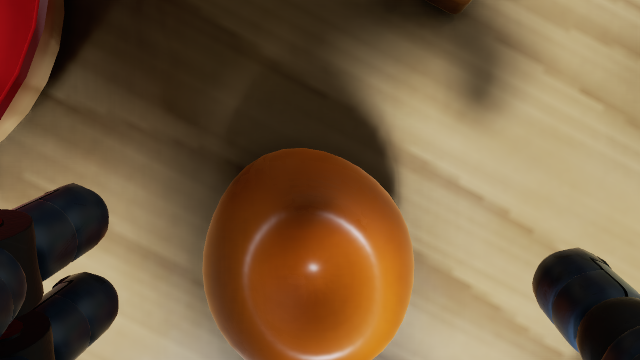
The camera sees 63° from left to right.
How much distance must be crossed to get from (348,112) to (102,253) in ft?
0.377

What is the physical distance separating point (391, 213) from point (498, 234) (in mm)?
79

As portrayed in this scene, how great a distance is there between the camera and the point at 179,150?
211 mm

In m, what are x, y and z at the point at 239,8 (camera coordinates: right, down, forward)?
(-0.033, -0.070, 0.212)

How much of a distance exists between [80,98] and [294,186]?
11.5 centimetres

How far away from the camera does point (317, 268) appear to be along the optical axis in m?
0.157

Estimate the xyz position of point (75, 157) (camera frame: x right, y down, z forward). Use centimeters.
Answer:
(-9.9, -0.9, 21.0)

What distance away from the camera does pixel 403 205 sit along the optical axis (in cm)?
21.4

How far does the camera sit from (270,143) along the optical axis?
212 mm

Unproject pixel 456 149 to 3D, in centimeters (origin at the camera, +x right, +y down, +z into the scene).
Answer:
(5.6, -1.3, 21.4)

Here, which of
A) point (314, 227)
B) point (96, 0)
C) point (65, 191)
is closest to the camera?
point (65, 191)

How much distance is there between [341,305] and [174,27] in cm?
13.2

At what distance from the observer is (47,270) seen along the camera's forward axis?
0.334 feet

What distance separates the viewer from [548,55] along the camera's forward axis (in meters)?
0.216

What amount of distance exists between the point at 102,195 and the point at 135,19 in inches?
2.85

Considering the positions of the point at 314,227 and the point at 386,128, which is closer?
the point at 314,227

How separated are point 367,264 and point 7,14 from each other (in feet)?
0.564

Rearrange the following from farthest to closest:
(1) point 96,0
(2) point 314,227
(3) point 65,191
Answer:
(1) point 96,0, (2) point 314,227, (3) point 65,191

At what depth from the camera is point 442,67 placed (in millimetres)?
214

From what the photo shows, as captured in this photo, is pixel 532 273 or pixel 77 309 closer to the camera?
pixel 77 309

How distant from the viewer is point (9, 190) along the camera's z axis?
0.209 metres

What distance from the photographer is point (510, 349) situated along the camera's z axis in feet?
0.705
